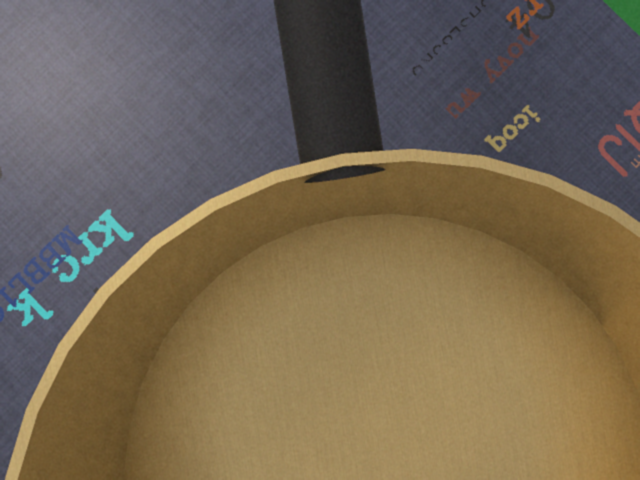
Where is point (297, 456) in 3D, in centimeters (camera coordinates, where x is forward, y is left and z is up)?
(34.6, 0.8, -7.7)

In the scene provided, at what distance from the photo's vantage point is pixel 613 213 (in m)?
0.238

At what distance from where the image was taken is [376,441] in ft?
1.134

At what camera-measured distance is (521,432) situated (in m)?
0.344

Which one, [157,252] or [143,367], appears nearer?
[157,252]

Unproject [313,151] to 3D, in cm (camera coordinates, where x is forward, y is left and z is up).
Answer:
(24.3, 0.2, 2.2)

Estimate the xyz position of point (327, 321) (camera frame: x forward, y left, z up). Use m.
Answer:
(0.349, -0.003, -0.029)

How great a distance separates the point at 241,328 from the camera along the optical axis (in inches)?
13.76

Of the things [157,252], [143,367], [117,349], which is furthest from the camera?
[143,367]

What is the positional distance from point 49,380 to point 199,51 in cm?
16.2

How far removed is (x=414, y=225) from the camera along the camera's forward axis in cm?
35.0

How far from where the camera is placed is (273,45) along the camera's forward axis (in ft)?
1.181

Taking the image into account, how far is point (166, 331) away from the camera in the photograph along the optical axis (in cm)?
34.5

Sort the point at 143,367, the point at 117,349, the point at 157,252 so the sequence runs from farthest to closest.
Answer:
1. the point at 143,367
2. the point at 117,349
3. the point at 157,252

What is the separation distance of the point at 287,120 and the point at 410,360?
0.098 meters

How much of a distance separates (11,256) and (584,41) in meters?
0.225

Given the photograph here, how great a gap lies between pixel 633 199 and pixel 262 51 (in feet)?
0.480

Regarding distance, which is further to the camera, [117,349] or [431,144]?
[431,144]

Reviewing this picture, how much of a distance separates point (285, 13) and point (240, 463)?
17.3 cm

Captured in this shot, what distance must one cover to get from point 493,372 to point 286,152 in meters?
0.109

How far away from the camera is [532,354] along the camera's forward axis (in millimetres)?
346

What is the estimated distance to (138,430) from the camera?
1.142ft

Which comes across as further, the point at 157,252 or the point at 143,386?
the point at 143,386
